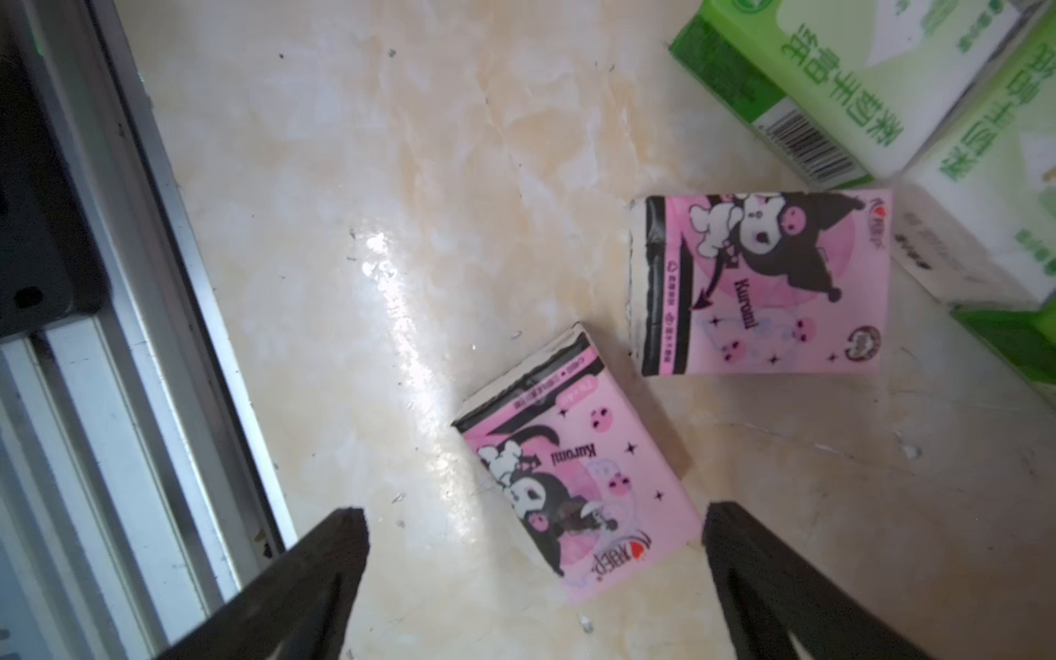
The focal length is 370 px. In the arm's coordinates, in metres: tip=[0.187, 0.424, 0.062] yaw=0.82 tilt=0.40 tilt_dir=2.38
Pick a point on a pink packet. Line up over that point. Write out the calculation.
Pink packet: at (551, 427)
Spot straight below the gripper: (529, 484)
Error right in the image: about 0.007 m
Error up in the image: about 0.019 m
Image right, in the arm's axes = (cos(yaw), sin(yaw)) = (cos(0.82), sin(0.82)) = (0.682, 0.731)
Image up, in the arm's axes = (-sin(yaw), cos(yaw)) = (-0.731, 0.682)
Move = error right * image right + error up * image up = 0.007 * (0.682, 0.731) + 0.019 * (-0.731, 0.682) = (-0.009, 0.018) m
Target = tip + move = (0.187, 0.424) + (-0.009, 0.018) = (0.178, 0.442) m
Length of the move = sqrt((-0.009)^2 + 0.018^2) = 0.02012 m
Lined up before the move (within 0.02 m)? 0.02012 >= 0.02, so no
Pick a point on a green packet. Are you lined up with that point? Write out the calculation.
Green packet: at (845, 78)
Spot straight below the gripper: (529, 484)
Error right in the image: about 0.090 m
Error up in the image: about 0.116 m
Image right, in the arm's axes = (cos(yaw), sin(yaw)) = (cos(0.82), sin(0.82)) = (0.682, 0.731)
Image up, in the arm's axes = (-sin(yaw), cos(yaw)) = (-0.731, 0.682)
Move = error right * image right + error up * image up = 0.090 * (0.682, 0.731) + 0.116 * (-0.731, 0.682) = (-0.023, 0.145) m
Target = tip + move = (0.187, 0.424) + (-0.023, 0.145) = (0.164, 0.569) m
Length of the move = sqrt((-0.023)^2 + 0.145^2) = 0.147 m
Lined up (within 0.02 m)? 0.147 >= 0.02, so no
